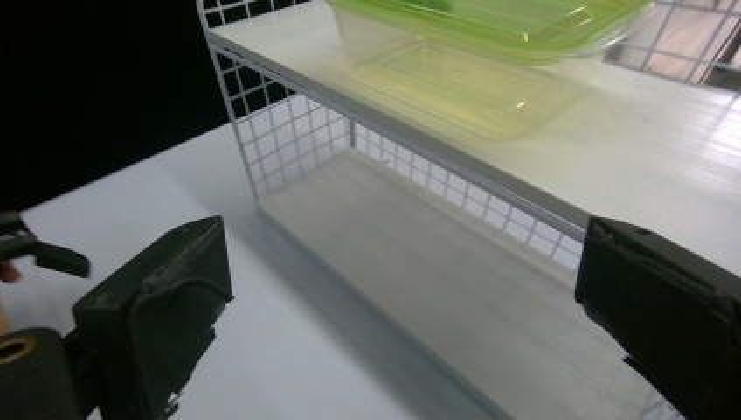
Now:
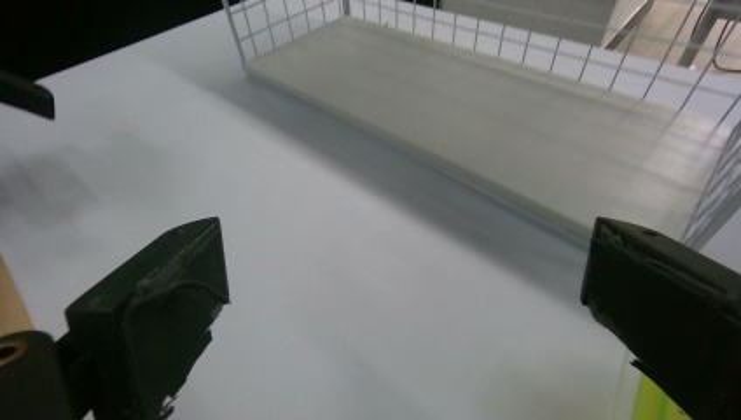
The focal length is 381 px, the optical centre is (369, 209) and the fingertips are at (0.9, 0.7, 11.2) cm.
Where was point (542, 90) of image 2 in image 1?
[520, 266]
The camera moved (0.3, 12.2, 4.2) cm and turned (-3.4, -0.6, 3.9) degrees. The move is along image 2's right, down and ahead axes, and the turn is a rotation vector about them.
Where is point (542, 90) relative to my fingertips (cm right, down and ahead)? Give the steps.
In image 1: (520, 266)
Lens distortion: small
Without the rotation = (520, 266) rotated by (3.4, 0.6, -3.9) degrees = (526, 233)
Parallax in y = 233 - 90 = 143 px
Pixels from centre = 233 - 209 = 24 px
Depth = (focal length * move down - pixels from centre * move ahead) / parallax = (381 * 12.2 - 24 * 4.2) / 143 = (4648.2 - 100.8) / 143 = 4547.4 / 143 = 31.8 cm
Right of the camera = (x - centre x) * depth / focal length = (542 - 369) * 31.8 / 381 = 14.4 cm
Down from the camera = (y - centre y) * depth / focal length = (90 - 209) * 31.8 / 381 = -9.9 cm
From the fingertips = (right, down, depth) - fingertips = (14.4, -9.9, 31.8) - (0.9, 0.7, 11.2) = (13.5, -10.6, 20.6) cm
Between the fingers? no
